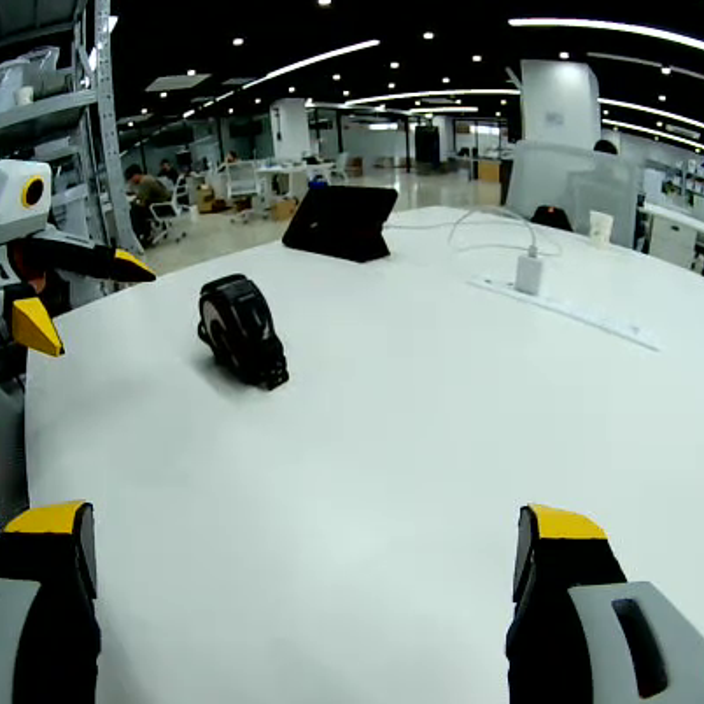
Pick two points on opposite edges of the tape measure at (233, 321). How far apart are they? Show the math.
True span ≈ 10.1 cm
Edges: (219, 278), (256, 386)
Apparent span = √((256 − 219)² + (386 − 278)²) = 114 px
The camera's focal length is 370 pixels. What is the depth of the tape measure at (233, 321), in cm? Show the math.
Distance = focal length × true span ÷ apparent span = 370 × 10.1 ÷ 114 = 32.8 cm
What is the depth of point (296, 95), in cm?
499.7
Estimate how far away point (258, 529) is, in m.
0.19
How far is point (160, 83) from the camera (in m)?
4.09
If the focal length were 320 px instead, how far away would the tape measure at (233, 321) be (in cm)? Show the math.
Distance = focal length × true span ÷ apparent span = 320 × 10.1 ÷ 114 = 28.4 cm
